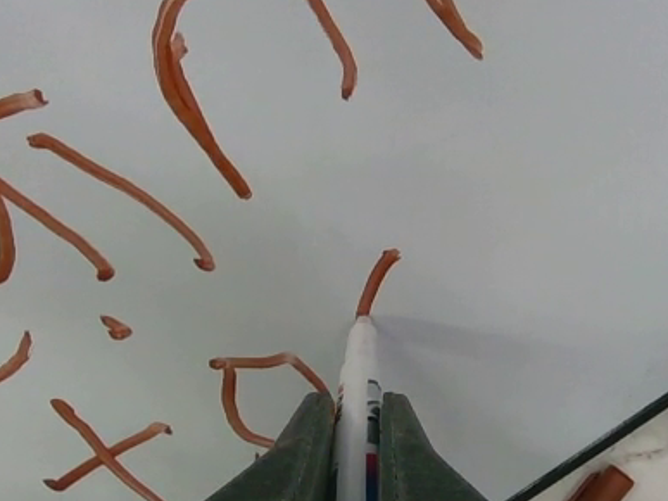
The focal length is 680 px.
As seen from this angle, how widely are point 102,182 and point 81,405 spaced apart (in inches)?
2.59

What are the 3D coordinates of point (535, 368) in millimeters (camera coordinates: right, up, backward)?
(63, -37, -205)

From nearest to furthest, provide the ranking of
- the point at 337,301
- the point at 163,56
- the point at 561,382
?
the point at 163,56, the point at 337,301, the point at 561,382

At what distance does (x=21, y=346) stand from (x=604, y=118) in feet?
0.529

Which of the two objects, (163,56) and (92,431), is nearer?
(163,56)

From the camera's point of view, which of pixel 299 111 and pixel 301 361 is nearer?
pixel 299 111

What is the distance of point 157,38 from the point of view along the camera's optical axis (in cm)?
15.3

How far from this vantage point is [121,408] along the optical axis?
0.192 metres

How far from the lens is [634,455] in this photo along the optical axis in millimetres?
237

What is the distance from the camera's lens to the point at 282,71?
158mm

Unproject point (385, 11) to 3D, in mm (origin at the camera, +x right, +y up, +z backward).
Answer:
(12, 53, -155)

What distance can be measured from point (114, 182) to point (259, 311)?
0.160ft

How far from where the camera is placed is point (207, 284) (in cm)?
17.9

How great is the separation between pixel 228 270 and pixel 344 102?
52mm

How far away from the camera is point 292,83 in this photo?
0.160 meters

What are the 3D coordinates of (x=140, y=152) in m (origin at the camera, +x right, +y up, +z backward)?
(-0.044, 0.022, -0.162)

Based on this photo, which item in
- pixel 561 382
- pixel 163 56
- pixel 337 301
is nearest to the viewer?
pixel 163 56

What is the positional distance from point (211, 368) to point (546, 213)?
0.333 ft

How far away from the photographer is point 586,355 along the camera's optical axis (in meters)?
0.205

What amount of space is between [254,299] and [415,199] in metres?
0.050

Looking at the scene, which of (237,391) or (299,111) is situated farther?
(237,391)

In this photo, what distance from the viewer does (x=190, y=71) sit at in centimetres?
15.6

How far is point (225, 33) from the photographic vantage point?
15.3 cm
